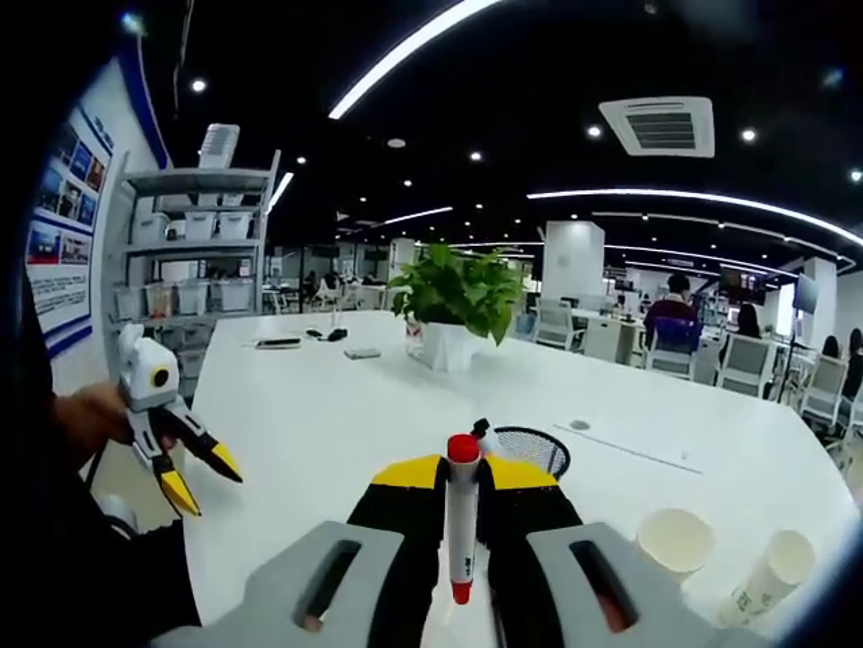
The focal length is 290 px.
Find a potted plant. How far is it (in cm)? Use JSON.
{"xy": [460, 297], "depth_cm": 67.3}
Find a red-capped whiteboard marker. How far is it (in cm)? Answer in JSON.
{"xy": [463, 448], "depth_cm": 11.3}
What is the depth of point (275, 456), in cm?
30.3
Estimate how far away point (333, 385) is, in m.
0.581
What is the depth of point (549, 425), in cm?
47.9
